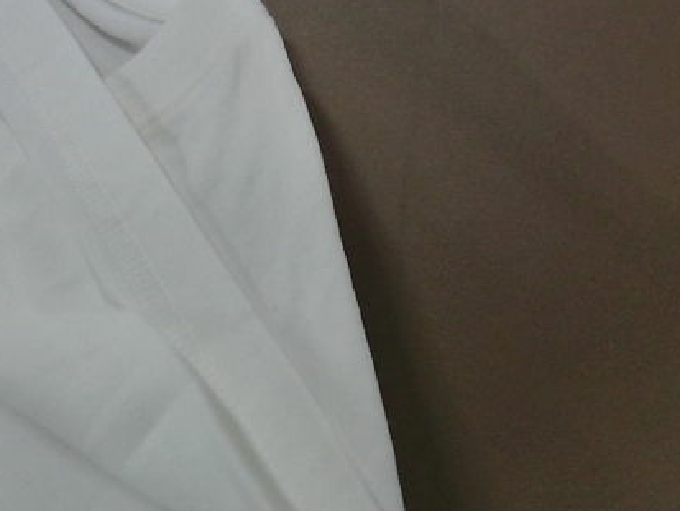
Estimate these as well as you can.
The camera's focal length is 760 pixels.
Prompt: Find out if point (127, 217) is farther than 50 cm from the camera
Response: no

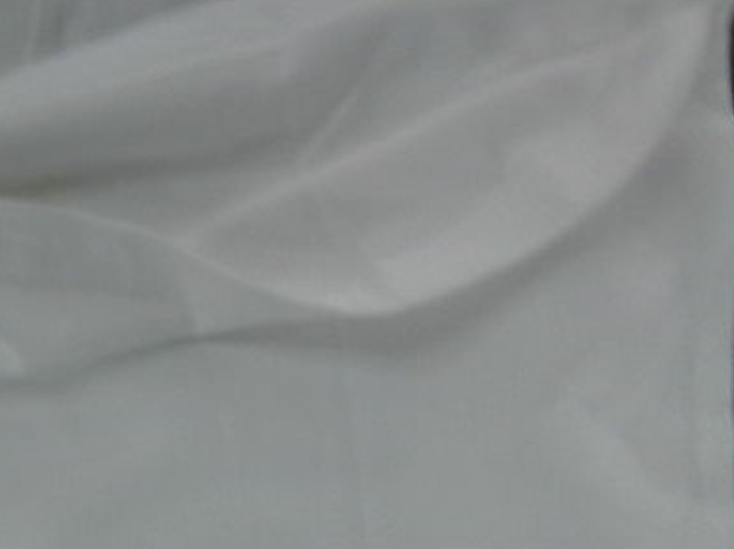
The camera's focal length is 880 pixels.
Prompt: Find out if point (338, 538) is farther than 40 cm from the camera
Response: no

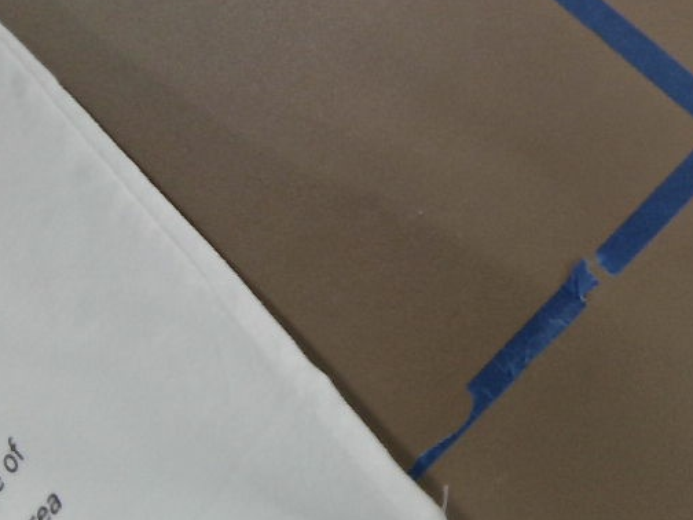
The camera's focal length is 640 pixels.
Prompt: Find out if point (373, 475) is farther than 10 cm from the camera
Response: yes

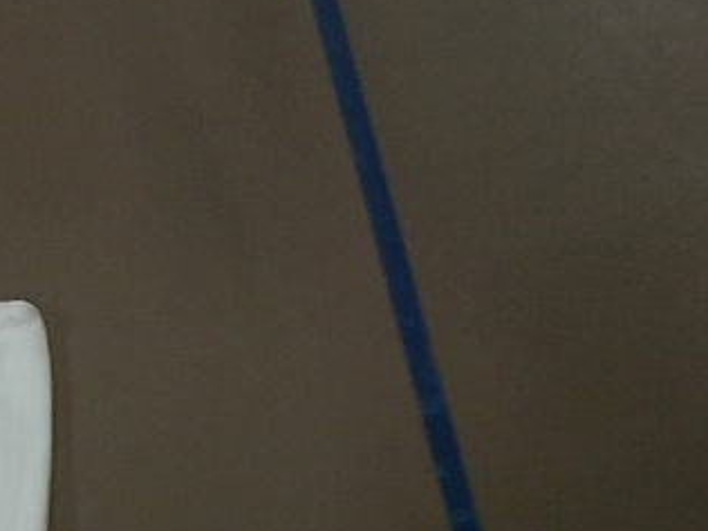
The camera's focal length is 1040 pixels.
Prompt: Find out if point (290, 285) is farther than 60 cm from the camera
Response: no

